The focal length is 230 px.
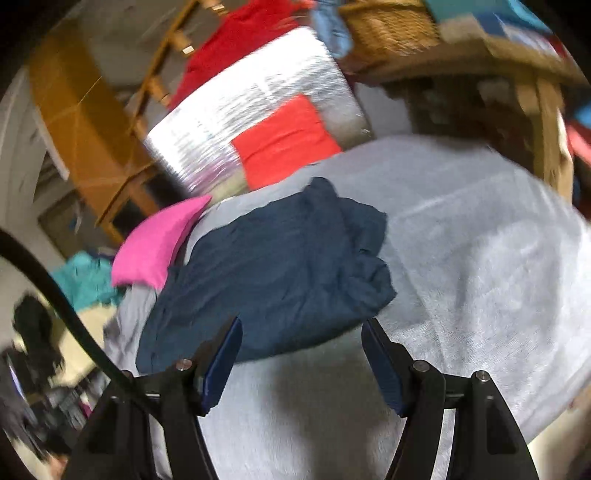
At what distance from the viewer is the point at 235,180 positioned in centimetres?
107.4

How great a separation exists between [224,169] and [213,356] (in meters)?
1.123

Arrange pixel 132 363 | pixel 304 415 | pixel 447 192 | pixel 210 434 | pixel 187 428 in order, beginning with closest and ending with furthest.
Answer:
pixel 187 428
pixel 304 415
pixel 210 434
pixel 447 192
pixel 132 363

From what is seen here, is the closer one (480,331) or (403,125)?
(480,331)

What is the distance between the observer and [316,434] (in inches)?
6.74

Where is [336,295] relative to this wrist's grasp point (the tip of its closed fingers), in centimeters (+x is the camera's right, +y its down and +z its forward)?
(3.4, -0.2, 8.4)

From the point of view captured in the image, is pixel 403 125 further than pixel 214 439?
Yes

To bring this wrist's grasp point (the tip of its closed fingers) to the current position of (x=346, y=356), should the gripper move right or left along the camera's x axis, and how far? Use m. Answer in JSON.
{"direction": "right", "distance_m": 0.048}

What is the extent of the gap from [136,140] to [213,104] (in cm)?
53.9

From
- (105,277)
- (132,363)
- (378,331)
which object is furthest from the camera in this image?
(105,277)

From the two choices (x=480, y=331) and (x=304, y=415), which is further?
(x=304, y=415)

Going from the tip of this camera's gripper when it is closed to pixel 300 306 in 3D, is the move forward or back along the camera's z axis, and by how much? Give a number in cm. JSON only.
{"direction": "forward", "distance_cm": 9.7}

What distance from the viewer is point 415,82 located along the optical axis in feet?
2.263

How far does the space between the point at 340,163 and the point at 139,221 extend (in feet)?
3.330

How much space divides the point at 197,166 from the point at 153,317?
2.885ft

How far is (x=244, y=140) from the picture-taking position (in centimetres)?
89.5

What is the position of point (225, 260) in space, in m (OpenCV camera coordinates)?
(-0.125, 0.002, 0.368)

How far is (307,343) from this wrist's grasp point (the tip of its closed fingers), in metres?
0.119

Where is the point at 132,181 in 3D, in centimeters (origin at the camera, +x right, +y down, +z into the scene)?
(-79.7, -37.6, 82.3)

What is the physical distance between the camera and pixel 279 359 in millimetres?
257

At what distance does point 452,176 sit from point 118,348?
1.034m

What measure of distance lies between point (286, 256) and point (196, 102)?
3.250ft

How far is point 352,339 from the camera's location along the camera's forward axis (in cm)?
22.6

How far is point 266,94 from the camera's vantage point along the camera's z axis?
0.799 metres

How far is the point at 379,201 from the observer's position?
1.277 ft

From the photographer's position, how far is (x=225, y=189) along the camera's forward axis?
1.101 meters

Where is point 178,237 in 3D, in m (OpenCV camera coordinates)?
(-0.389, -0.071, 0.657)
